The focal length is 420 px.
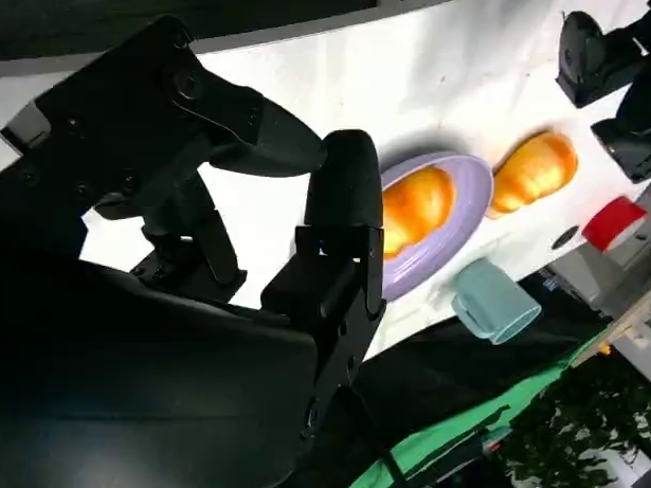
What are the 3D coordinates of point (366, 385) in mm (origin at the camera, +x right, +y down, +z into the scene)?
(94, 323, 941)

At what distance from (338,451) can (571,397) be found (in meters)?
3.98

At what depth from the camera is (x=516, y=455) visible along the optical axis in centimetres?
398.9

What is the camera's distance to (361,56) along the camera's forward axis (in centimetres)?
23.4

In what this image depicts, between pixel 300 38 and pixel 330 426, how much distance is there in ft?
2.77

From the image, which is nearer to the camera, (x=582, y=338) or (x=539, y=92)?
(x=539, y=92)

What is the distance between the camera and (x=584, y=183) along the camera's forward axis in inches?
22.16

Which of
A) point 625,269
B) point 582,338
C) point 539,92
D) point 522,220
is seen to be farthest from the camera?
point 625,269

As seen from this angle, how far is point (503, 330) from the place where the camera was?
20.25 inches

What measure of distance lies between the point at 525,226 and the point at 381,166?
1.107 feet

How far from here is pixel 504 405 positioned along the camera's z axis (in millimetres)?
1086

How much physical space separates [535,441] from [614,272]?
270.2cm

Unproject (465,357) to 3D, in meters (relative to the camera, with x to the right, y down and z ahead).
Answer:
(0.340, 0.276, 1.006)

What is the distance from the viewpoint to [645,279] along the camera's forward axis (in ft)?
6.26

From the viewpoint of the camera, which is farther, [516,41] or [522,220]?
[522,220]

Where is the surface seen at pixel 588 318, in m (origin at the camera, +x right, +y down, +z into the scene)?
(0.720, 0.204, 1.130)

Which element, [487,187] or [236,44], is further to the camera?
[487,187]

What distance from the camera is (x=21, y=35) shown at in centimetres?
67.6

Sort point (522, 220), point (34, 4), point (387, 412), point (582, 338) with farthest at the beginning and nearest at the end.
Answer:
point (582, 338) > point (387, 412) > point (34, 4) > point (522, 220)

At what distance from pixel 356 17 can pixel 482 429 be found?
4.275ft

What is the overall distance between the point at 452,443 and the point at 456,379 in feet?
0.75

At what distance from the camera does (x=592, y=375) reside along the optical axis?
3.82m

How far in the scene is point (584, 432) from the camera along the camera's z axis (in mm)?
3900
